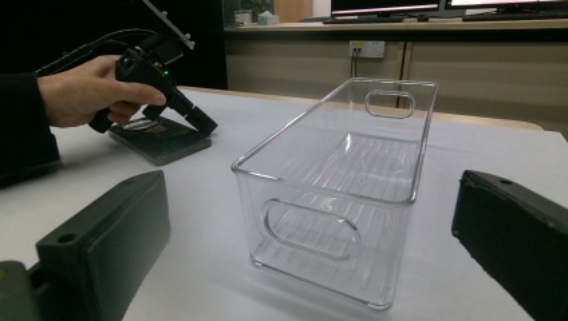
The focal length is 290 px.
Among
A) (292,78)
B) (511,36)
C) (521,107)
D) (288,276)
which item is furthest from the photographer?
(292,78)

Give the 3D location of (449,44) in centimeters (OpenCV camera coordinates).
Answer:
(74.2, -51.3, 129.1)

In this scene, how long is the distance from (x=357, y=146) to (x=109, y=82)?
0.958ft

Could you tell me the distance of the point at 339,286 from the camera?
0.569 feet

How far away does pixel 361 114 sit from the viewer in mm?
371

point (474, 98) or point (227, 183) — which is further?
point (474, 98)

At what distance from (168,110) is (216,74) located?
107.0cm

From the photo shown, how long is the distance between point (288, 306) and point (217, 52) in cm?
147.9

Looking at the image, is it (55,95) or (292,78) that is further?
(292,78)

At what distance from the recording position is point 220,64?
1.49 meters

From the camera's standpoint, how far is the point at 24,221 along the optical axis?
0.25 meters

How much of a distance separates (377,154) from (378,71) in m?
1.29

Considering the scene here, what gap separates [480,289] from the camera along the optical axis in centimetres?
17.4

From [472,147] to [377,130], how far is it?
4.29 inches

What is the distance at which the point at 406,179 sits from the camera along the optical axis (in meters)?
0.28

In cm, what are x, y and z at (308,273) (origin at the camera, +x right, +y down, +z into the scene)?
(1.6, 7.1, 18.1)

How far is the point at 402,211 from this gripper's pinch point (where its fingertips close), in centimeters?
5.0

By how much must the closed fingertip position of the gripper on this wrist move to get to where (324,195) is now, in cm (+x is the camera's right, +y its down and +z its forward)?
(1.2, 1.2, 3.2)

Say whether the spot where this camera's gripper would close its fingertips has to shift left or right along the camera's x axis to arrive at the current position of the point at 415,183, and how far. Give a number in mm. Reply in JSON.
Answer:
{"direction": "right", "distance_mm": 53}

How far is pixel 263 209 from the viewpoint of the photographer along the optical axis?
0.16 metres

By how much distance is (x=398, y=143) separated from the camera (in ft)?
1.16

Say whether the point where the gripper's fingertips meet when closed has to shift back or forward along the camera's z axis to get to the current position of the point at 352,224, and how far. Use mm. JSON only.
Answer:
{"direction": "forward", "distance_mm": 31}

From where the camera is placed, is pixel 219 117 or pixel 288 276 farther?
pixel 219 117

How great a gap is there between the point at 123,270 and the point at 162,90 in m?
0.33

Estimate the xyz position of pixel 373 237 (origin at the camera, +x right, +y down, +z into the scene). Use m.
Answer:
(0.044, 0.039, 0.144)

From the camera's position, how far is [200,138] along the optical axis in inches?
14.77

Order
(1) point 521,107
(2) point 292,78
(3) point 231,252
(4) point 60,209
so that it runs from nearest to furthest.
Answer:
(3) point 231,252
(4) point 60,209
(1) point 521,107
(2) point 292,78
